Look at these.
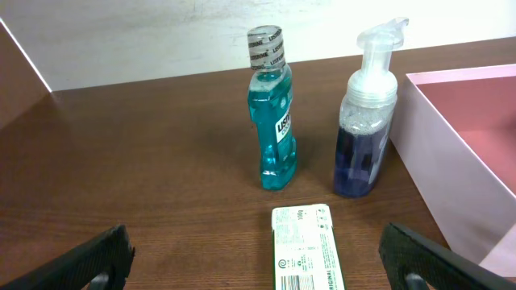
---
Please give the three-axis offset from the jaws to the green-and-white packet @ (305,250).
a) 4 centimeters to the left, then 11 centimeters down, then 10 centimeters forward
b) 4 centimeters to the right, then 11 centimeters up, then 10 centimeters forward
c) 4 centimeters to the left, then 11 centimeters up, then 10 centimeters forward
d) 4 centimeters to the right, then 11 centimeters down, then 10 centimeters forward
d) 4 centimeters to the right, then 11 centimeters down, then 10 centimeters forward
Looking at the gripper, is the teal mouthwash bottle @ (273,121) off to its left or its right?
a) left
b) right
b) right
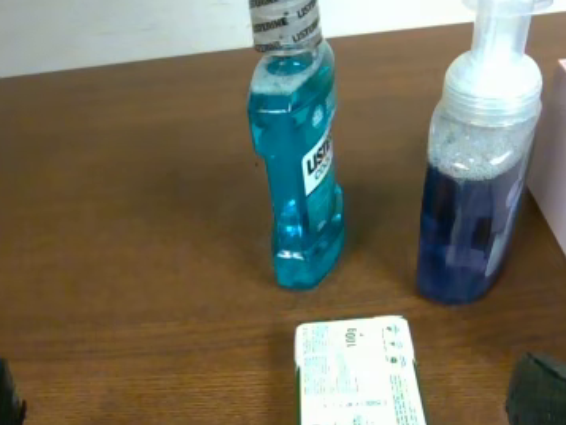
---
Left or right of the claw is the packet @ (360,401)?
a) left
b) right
b) right
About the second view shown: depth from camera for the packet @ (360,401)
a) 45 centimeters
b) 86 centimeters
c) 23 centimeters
c) 23 centimeters
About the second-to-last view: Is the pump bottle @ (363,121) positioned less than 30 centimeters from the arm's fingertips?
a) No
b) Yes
b) Yes
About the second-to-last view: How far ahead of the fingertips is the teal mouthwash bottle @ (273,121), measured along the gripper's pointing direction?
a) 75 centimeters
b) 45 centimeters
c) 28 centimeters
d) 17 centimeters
d) 17 centimeters
